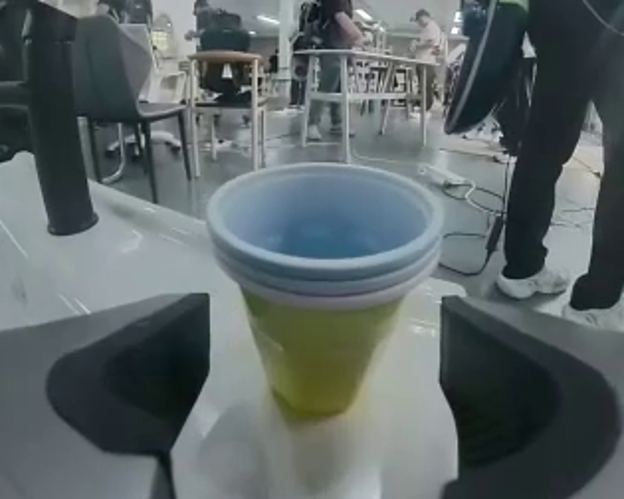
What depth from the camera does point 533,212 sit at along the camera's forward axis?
2.444 ft

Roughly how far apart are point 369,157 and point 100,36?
181.4 centimetres

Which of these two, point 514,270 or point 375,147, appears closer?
point 514,270

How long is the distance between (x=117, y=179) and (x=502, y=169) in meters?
2.583

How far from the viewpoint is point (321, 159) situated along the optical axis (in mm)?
2059

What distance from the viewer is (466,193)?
1.547 metres

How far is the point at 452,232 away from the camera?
122.5cm

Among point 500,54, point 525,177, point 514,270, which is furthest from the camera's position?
point 514,270

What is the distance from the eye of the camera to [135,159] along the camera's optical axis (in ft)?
6.067

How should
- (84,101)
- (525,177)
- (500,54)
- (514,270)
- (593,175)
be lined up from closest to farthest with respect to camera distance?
(500,54)
(525,177)
(514,270)
(84,101)
(593,175)

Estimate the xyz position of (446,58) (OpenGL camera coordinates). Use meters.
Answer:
(1.846, 2.470, -3.202)

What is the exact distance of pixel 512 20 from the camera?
416 mm

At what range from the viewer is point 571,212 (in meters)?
1.364

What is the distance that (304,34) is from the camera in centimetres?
211.1

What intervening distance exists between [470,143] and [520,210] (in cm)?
220.3

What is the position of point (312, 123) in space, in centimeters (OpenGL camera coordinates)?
(-0.8, 110.4, -248.9)

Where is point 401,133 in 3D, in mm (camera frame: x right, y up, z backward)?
(931, 1161, -2834)

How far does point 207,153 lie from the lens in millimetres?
2066

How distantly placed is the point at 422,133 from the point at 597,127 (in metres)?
3.057

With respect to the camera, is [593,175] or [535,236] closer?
[535,236]

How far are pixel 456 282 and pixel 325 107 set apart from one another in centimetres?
212.3

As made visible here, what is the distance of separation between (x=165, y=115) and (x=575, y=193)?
8.167 ft
